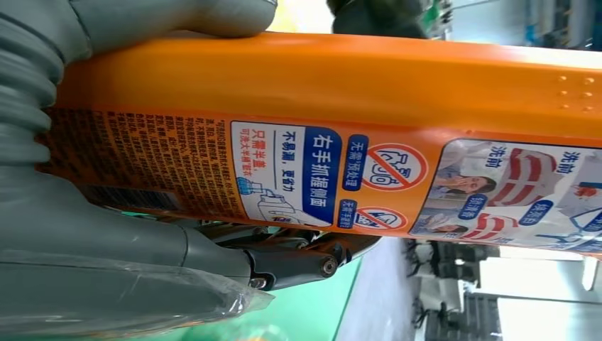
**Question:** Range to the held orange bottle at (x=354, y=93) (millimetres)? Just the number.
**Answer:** 82

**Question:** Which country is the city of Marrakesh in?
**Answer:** Morocco

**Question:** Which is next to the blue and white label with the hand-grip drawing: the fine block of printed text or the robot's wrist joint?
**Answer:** The fine block of printed text is next to the blue and white label.

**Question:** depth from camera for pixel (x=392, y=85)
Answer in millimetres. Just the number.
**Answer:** 81

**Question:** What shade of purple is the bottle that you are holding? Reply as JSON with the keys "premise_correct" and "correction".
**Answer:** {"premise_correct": false, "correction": "The bottle is orange, not purple."}

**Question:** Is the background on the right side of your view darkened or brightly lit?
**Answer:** Brightly lit

